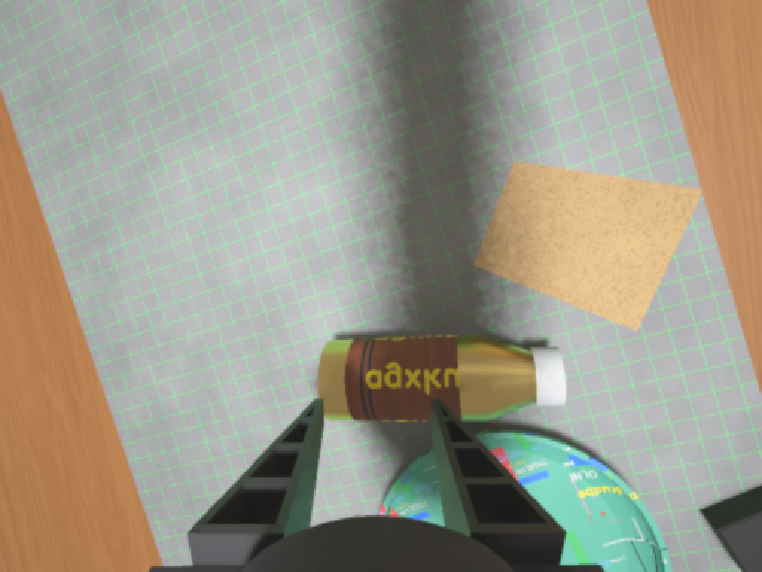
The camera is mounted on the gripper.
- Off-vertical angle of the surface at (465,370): 64 degrees
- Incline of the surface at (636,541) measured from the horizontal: 29 degrees
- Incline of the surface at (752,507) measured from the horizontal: 89 degrees
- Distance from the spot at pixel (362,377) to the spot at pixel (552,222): 125 millimeters
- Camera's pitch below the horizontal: 76 degrees
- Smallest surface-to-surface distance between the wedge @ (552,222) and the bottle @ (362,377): 24 millimeters
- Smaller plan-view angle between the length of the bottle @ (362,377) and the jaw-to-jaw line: 5 degrees
